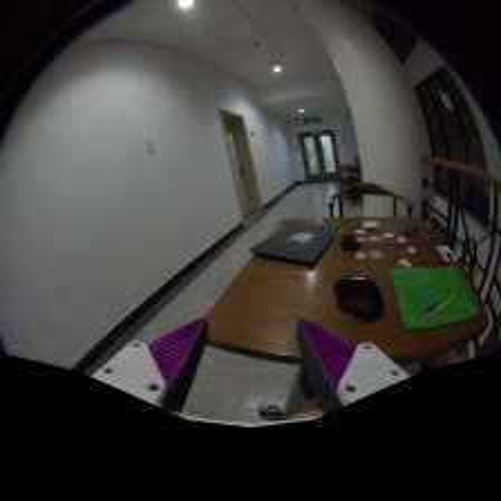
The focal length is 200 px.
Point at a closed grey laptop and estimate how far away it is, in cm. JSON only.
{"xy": [296, 247], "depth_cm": 61.0}
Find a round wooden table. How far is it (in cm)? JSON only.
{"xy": [280, 314], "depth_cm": 37.2}
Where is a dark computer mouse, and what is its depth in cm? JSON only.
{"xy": [358, 294], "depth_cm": 30.5}
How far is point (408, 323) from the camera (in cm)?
24.5
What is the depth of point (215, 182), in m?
2.55
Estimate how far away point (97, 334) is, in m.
1.07
